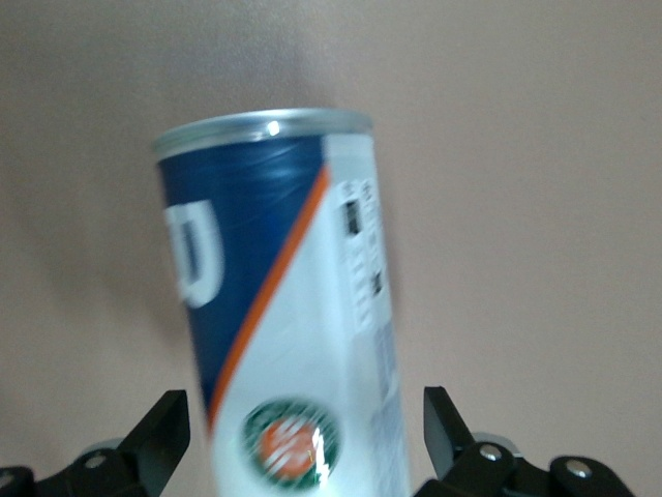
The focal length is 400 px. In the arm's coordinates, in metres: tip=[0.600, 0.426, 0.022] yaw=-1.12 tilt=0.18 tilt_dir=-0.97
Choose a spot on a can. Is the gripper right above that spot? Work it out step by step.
Can: pixel (274, 212)
Where the gripper would land: (307, 395)
Offset right in the image ≈ -0.013 m
Offset up in the image ≈ 0.074 m
Image right, in the arm's axes = (cos(yaw), sin(yaw)) = (cos(-1.12), sin(-1.12)) = (0.436, -0.900)
Image up, in the arm's axes = (-sin(yaw), cos(yaw)) = (0.900, 0.436)
Move = offset right * image right + offset up * image up = -0.013 * (0.436, -0.900) + 0.074 * (0.900, 0.436) = (0.061, 0.044) m
New position = tip + move = (0.600, 0.426) + (0.061, 0.044) = (0.661, 0.470) m
Distance to move = sqrt(0.061^2 + 0.044^2) = 0.075 m
Lined up (within 0.02 m)? 0.075 >= 0.02, so no
